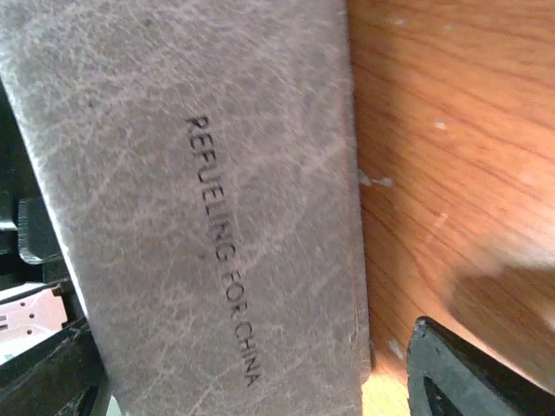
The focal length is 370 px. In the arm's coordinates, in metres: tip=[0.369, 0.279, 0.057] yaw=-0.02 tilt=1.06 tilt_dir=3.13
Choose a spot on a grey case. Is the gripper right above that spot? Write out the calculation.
Grey case: at (183, 110)
Where the gripper would land: (262, 328)
Error right in the image ≈ -0.012 m
Error up in the image ≈ 0.057 m
Image right, in the arm's axes = (cos(yaw), sin(yaw)) = (cos(-0.02), sin(-0.02)) = (1.000, -0.020)
Image up, in the arm's axes = (-sin(yaw), cos(yaw)) = (0.020, 1.000)
Move = error right * image right + error up * image up = -0.012 * (1.000, -0.020) + 0.057 * (0.020, 1.000) = (-0.011, 0.057) m
New position = tip + move = (0.369, 0.279) + (-0.011, 0.057) = (0.358, 0.336) m
Distance to move = sqrt((-0.011)^2 + 0.057^2) = 0.058 m
Lined up (within 0.02 m)? 0.058 >= 0.02, so no
